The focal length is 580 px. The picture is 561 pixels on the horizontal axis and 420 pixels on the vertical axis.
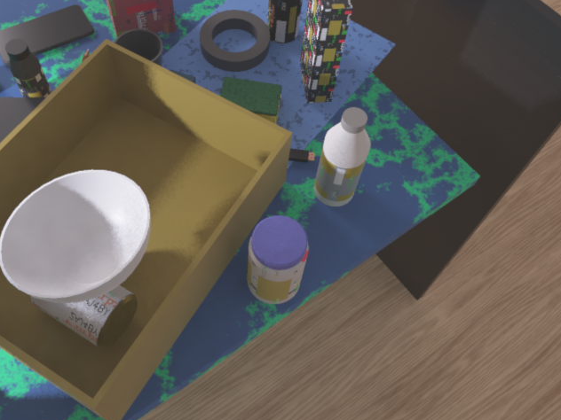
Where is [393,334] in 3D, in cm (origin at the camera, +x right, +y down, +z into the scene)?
(29.6, 32.6, 154.5)

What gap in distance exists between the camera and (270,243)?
668 mm

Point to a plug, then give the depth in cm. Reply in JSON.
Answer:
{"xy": [301, 155], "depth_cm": 86.8}

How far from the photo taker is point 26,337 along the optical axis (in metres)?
0.716

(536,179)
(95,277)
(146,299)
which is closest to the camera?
(95,277)

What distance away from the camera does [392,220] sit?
839 millimetres

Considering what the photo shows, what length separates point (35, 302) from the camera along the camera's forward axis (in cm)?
68.8

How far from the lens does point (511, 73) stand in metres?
0.927

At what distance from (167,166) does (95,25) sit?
1.050 ft

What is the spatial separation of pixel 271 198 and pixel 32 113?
335 millimetres

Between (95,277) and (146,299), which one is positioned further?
(146,299)

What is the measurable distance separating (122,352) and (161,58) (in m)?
0.432

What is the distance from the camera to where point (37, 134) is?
75.9 centimetres

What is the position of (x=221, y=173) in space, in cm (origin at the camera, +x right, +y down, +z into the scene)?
(-8.6, -5.4, 85.1)

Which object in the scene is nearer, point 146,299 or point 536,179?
point 146,299

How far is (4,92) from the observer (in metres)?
0.901

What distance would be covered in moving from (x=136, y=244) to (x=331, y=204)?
0.960 feet

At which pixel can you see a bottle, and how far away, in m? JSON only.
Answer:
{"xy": [27, 70], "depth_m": 0.820}

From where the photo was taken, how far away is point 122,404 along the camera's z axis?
2.155ft
